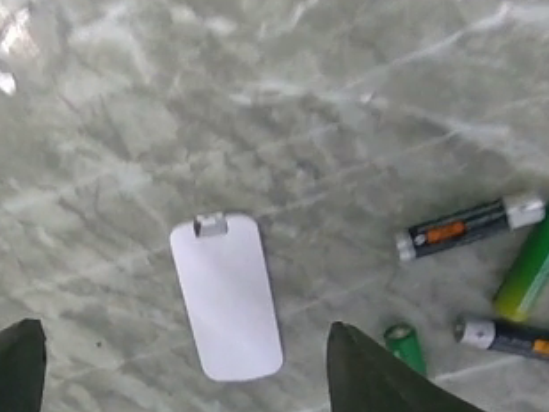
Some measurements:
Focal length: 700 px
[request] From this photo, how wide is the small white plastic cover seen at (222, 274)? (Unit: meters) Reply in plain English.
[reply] The real-world width of the small white plastic cover seen at (222, 274) is close to 0.027 meters.
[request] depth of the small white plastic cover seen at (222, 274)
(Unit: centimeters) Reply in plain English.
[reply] In this image, the depth of the small white plastic cover seen at (222, 274) is roughly 21.9 centimeters.
